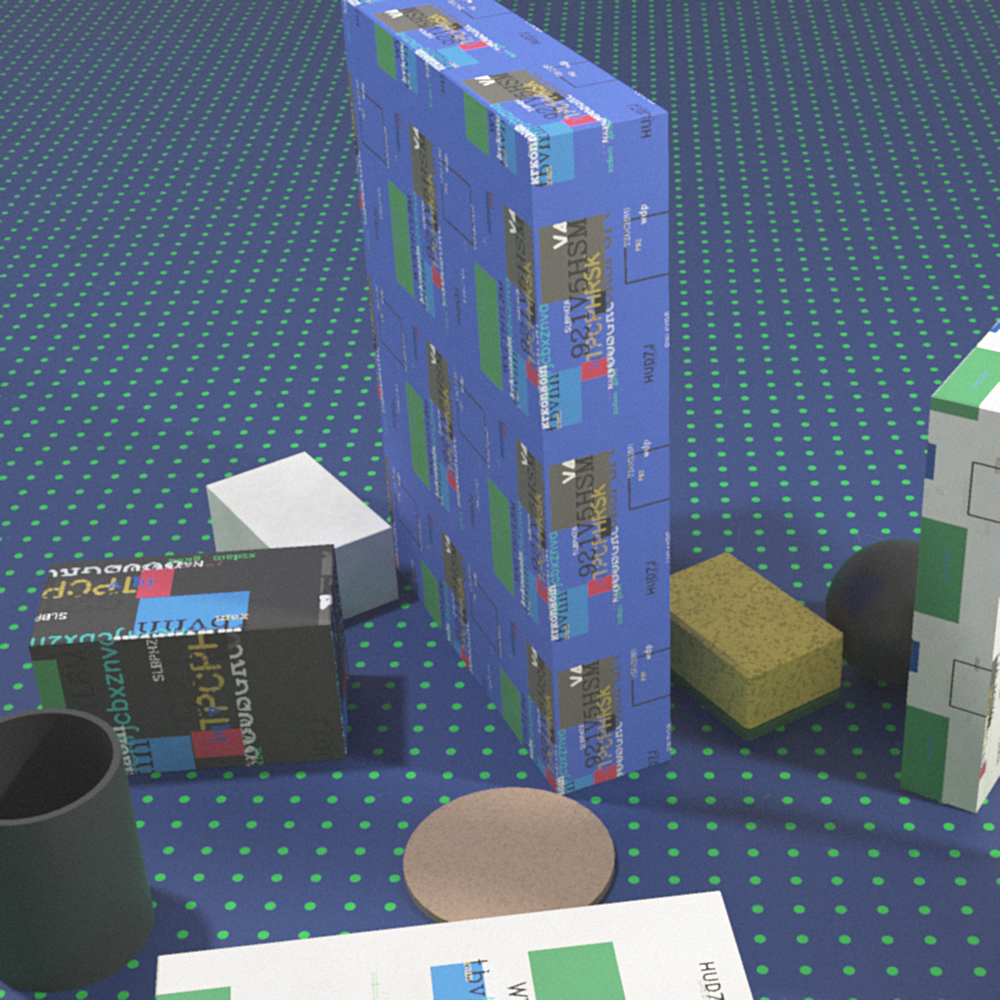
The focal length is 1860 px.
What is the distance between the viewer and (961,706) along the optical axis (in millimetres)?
765

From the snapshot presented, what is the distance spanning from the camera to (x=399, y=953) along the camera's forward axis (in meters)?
0.632

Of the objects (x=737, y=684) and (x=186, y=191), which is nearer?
(x=737, y=684)

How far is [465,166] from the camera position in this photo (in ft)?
2.371

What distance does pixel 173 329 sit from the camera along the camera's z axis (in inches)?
48.47

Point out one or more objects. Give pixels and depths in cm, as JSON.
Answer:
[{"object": "box", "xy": [523, 366], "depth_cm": 71.8}]

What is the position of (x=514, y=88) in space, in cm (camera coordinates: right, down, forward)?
(0.5, -15.5, 70.0)

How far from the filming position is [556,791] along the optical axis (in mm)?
812

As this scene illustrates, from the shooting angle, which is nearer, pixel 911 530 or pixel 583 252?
pixel 583 252

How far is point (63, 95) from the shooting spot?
1650mm

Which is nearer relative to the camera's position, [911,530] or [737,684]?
[737,684]

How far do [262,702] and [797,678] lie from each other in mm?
239

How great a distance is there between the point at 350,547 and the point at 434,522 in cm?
5.4

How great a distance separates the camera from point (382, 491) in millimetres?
1040

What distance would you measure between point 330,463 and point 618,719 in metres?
0.326

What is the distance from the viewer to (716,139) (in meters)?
1.477

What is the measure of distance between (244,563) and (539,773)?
0.164 m

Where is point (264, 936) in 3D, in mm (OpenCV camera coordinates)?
(-95, 175, 748)
